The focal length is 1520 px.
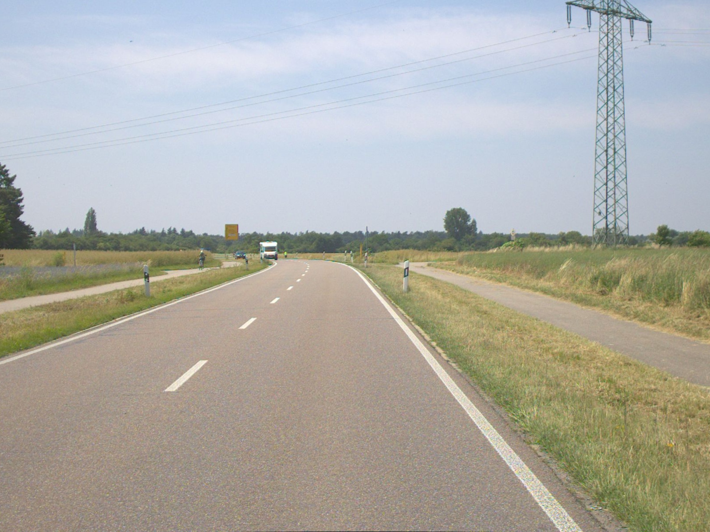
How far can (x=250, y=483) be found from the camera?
9.77 metres

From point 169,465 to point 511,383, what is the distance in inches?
244

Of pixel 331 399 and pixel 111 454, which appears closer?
pixel 111 454

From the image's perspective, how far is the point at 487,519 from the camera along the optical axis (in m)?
8.42

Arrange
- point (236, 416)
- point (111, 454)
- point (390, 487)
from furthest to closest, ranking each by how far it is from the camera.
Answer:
point (236, 416) → point (111, 454) → point (390, 487)

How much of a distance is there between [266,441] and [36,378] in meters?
6.72

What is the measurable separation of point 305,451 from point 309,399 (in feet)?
12.2

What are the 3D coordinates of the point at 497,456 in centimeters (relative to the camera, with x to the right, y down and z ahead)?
(102, 136, 1093)

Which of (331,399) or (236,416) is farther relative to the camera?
(331,399)

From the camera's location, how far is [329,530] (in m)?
8.13

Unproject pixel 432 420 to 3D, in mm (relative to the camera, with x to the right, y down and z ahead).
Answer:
(670, 1324, 13091)

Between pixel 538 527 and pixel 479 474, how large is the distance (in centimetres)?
186

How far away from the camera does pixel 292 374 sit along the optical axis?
703 inches

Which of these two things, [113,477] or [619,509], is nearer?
[619,509]

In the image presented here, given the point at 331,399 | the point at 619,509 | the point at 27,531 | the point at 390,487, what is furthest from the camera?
the point at 331,399

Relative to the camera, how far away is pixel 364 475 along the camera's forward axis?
10.0 metres

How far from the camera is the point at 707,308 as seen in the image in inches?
1315

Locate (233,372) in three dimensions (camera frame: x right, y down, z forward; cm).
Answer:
(-144, 125, 1799)

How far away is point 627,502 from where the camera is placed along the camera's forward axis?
881 centimetres

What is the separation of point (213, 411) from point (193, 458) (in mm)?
3003

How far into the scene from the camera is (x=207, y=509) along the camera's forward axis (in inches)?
349

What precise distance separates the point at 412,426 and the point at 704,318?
20.6 m

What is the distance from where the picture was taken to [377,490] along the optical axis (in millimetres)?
9513
